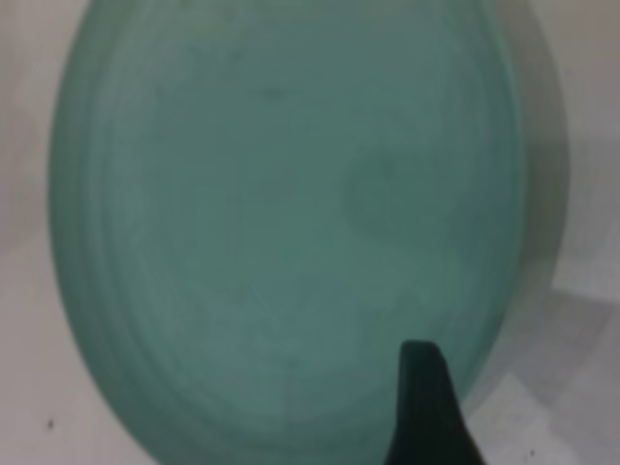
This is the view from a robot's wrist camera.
For the spot at pixel <112, 412> versus the spot at pixel <581, 192>, the deeper object is the spot at pixel <112, 412>.
For the spot at pixel <30, 414> versus the spot at pixel <607, 42>, the deeper object is the spot at pixel <30, 414>.
The distance separating the spot at pixel <112, 412> and the spot at pixel <607, 42> is roughly 9.3 in.
In camera coordinates, the spot at pixel <565, 190> has a depth of 6.0 in.
Looking through the camera, the spot at pixel <605, 404> is about 5.7 in away.
Seen from the camera, the spot at pixel <612, 309> lies at a depth of 5.7 in.
In the real scene, the spot at pixel <30, 414> and the spot at pixel <581, 192> are separated by 11.2 in, point to point.
